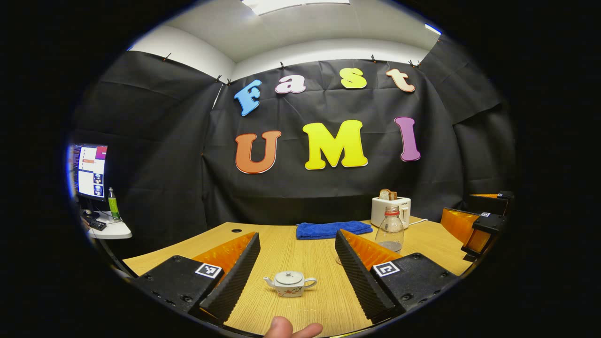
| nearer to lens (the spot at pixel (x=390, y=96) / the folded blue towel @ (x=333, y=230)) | folded blue towel @ (x=333, y=230) |
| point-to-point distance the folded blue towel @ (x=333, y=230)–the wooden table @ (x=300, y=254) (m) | 0.214 |
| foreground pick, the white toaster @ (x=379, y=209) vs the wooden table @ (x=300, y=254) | wooden table |
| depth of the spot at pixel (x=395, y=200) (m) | 0.504 |
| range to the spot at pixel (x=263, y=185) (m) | 0.811 |
